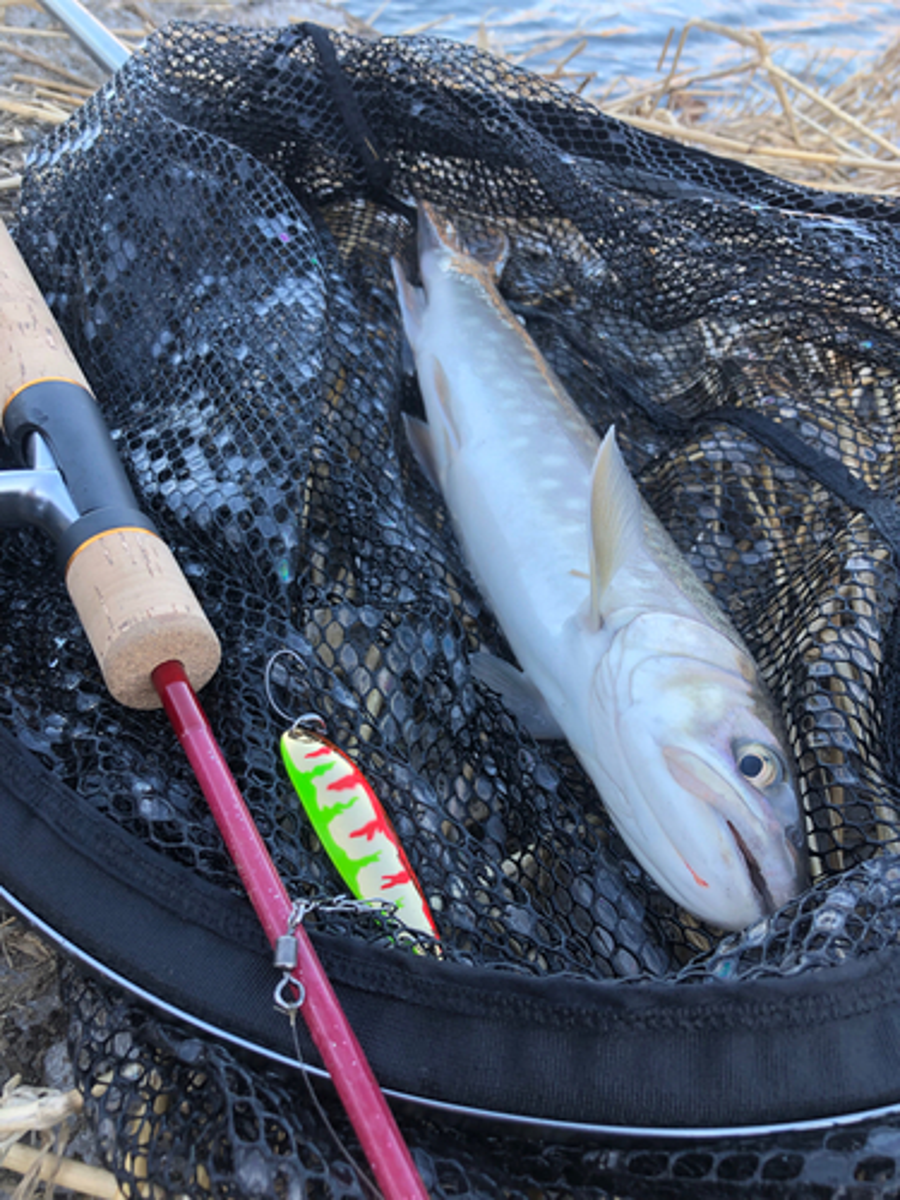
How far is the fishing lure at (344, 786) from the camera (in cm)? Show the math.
Endpoints: (282, 648), (427, 937)
Real size ≈ 6.7 cm
Size in the image = √((427 - 282)² + (937 - 648)²) = 323 px
Focal length ≈ 980 px
Distance = focal length × real size / size in the image = 980 × 6.7 / 323 = 20.3 cm
